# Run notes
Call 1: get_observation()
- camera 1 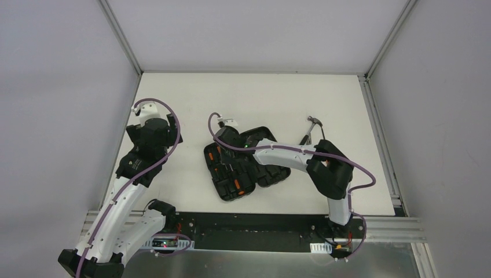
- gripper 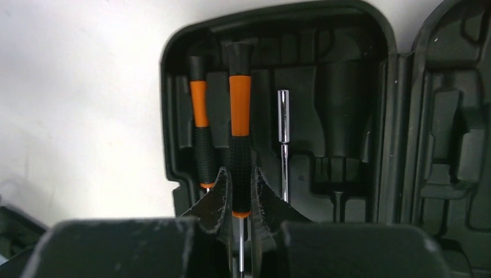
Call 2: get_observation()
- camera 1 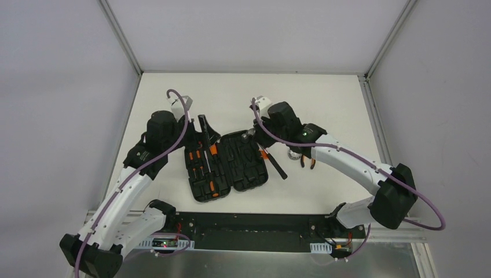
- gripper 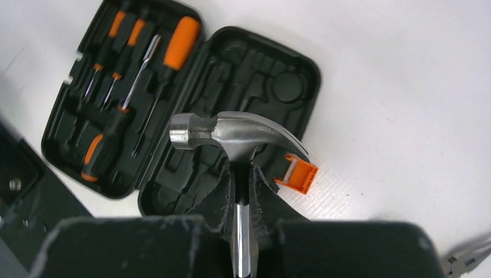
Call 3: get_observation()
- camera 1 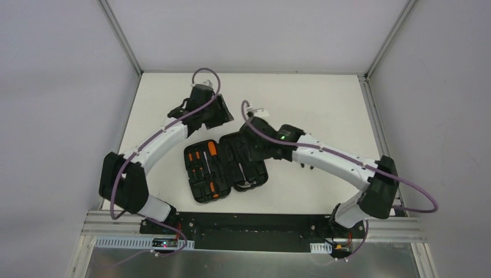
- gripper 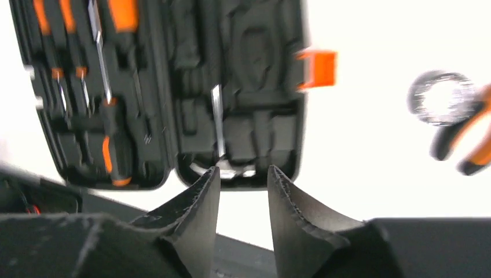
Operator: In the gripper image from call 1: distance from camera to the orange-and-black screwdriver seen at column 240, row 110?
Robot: 13.1 centimetres
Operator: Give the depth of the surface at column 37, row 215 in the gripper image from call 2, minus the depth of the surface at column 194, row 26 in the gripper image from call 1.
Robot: 20.1 centimetres
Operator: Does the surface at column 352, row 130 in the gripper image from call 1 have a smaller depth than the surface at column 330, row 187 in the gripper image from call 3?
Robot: yes
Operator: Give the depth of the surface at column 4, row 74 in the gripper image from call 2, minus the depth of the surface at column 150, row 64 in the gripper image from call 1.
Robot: 16.0 centimetres
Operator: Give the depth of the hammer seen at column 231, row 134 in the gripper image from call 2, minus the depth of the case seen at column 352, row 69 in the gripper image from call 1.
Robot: -2.5 centimetres
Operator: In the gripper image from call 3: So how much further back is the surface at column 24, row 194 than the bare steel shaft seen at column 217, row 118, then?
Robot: 7.2 centimetres
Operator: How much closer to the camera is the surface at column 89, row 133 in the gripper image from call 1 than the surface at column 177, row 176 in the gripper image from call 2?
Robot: 5.7 centimetres
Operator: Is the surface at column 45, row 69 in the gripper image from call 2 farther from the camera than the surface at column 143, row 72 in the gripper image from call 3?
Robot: yes
